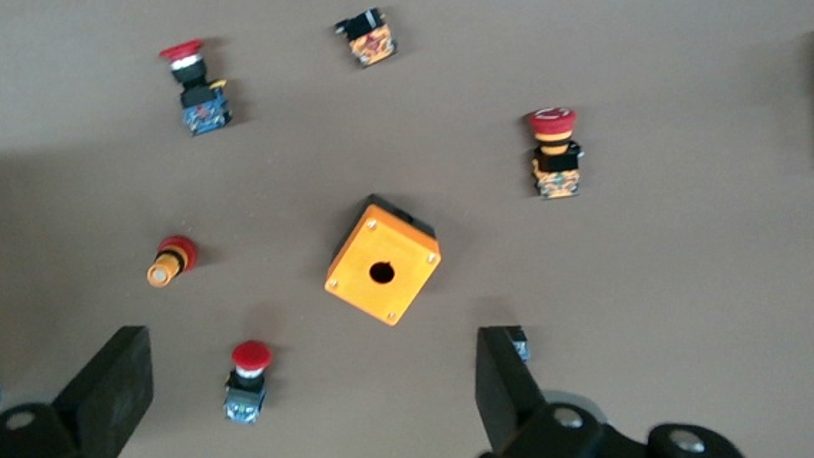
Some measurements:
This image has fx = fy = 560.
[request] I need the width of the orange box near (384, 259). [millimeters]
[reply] ~78 millimeters
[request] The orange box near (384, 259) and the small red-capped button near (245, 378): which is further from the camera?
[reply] the small red-capped button
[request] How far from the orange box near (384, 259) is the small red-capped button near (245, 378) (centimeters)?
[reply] ~20.6 centimeters
